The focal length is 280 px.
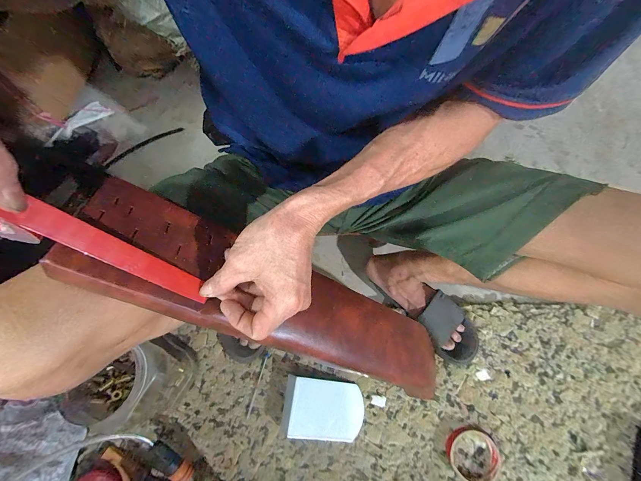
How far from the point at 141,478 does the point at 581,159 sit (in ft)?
4.193

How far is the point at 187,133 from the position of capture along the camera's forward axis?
81.2 cm

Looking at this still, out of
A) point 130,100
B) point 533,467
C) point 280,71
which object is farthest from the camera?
point 130,100

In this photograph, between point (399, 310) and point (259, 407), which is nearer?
point (259, 407)

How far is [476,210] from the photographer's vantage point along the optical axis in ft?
1.291

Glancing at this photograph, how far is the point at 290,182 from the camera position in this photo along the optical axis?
1.312ft

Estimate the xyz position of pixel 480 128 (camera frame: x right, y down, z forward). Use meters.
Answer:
(0.168, -0.118, 0.292)

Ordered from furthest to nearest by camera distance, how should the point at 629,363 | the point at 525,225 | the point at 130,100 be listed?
1. the point at 130,100
2. the point at 629,363
3. the point at 525,225

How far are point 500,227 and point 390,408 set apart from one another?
1.286 ft

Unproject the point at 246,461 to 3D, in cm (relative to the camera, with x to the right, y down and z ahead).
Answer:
(-13.4, 39.9, 49.9)

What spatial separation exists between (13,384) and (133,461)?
1.277 feet

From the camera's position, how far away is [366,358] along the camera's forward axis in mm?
364

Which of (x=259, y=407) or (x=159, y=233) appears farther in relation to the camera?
(x=259, y=407)

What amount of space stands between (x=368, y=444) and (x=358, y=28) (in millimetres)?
618

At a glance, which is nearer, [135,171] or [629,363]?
[629,363]

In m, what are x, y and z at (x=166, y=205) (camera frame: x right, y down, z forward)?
(-0.160, -0.037, 0.288)

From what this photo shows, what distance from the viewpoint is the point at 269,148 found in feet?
1.178

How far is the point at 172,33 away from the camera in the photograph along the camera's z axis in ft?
2.362

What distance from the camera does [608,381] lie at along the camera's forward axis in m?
0.565

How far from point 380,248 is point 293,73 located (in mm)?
491

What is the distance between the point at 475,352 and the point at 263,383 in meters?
0.432

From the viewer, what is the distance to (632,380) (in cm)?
56.7

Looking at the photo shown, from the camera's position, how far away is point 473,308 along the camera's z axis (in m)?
0.616
